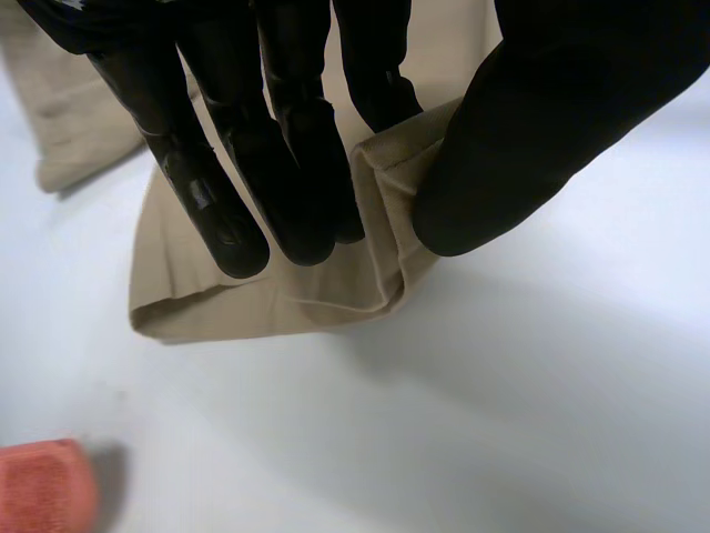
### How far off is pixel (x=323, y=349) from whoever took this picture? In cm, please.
22.0 cm

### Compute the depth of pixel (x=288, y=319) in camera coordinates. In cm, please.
23.1 cm

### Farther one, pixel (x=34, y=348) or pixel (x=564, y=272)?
pixel (x=34, y=348)

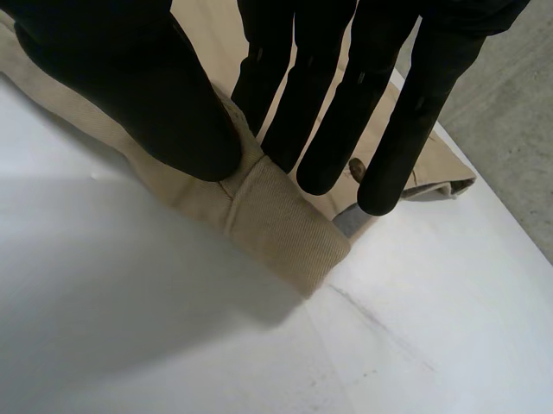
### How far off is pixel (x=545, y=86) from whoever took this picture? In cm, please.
52.3 cm

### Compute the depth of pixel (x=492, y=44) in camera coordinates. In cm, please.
57.1 cm

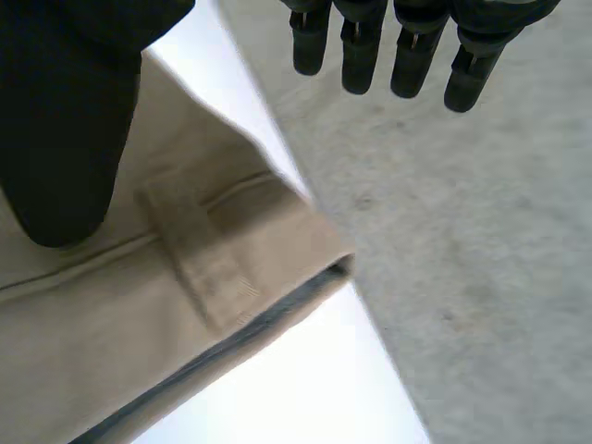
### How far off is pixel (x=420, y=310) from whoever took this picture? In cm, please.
54.3 cm

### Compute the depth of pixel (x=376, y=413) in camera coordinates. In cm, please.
47.7 cm

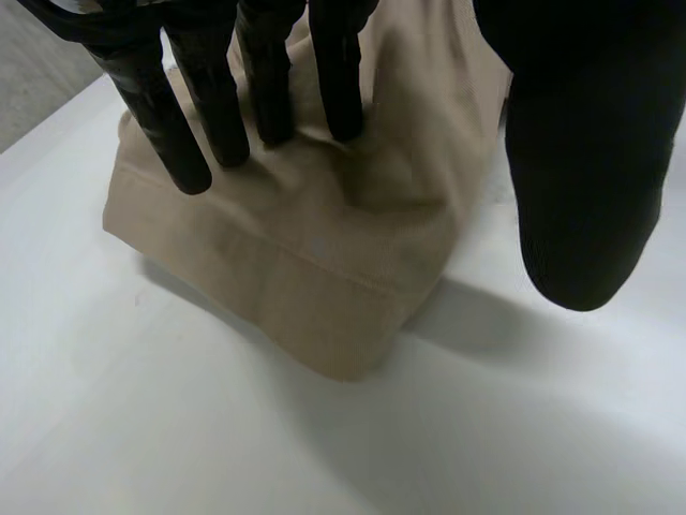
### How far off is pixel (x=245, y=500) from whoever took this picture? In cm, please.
15.0 cm

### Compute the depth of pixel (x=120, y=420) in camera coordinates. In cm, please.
18.1 cm

